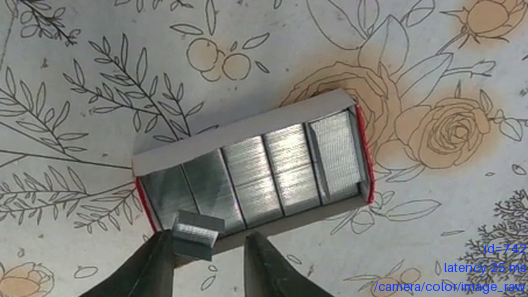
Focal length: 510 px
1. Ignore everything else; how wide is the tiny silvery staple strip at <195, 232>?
I'd say 0.5 inches.
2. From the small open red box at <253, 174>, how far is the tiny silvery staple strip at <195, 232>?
Estimated: 1.0 inches.
